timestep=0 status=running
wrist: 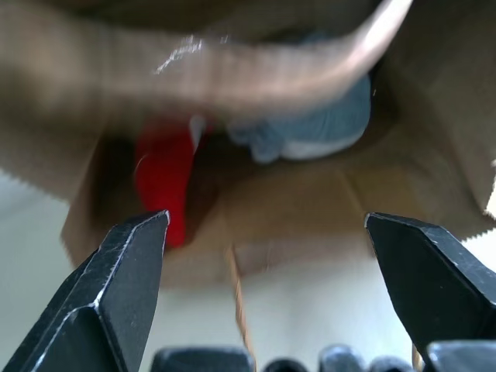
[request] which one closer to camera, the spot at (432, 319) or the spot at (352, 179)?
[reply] The spot at (432, 319)
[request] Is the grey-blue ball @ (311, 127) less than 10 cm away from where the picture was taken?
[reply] Nope
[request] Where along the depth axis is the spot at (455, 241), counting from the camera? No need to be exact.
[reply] Around 7 cm
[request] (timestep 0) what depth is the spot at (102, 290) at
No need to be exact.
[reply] Around 6 cm
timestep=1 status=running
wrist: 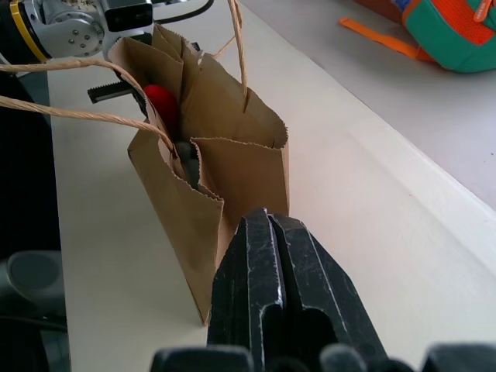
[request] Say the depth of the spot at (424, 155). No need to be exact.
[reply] Around 31 cm
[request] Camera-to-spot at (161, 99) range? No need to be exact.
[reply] Around 23 cm
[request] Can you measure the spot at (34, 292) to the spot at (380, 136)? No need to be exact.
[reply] Around 46 cm
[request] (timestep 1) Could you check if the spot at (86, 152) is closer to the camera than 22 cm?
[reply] Nope
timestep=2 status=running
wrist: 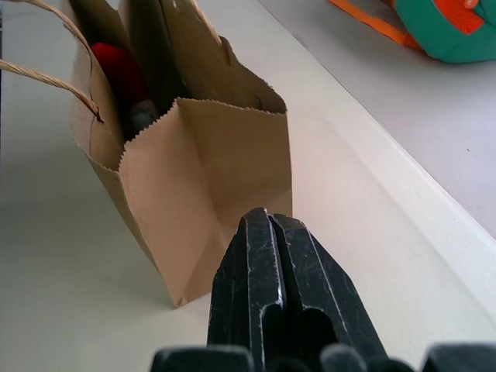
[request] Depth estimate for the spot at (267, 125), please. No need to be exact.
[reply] Around 14 cm
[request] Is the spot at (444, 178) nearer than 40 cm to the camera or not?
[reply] Yep
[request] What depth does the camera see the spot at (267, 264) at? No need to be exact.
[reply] Around 6 cm
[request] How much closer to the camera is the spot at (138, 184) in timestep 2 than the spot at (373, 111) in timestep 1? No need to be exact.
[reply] 25 cm
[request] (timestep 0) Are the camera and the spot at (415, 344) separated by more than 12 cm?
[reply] Nope
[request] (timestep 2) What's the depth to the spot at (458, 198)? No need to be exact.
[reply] Around 27 cm
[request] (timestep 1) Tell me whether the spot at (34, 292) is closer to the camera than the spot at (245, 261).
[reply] Nope
